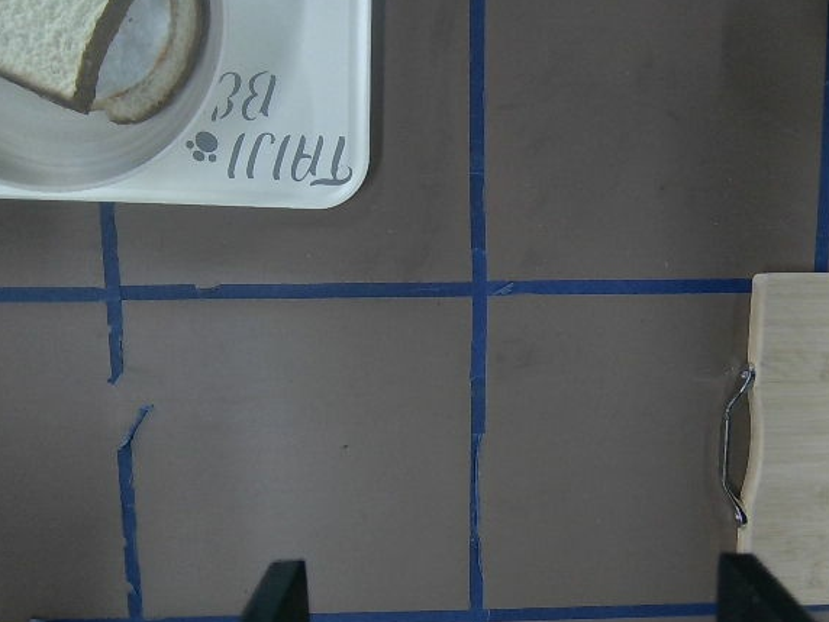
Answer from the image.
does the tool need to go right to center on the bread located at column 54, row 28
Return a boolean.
false
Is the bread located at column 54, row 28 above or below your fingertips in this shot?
The bread located at column 54, row 28 appears above the fingertips in the shot.
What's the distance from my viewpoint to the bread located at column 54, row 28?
Relative to the camera, the bread located at column 54, row 28 sits at a depth of 32.0 centimeters.
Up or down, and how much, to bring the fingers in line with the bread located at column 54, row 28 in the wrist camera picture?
Measured in the wrist cam image, the bread located at column 54, row 28's vertical distance from the end effector's aim line is 18.3 centimeters up.
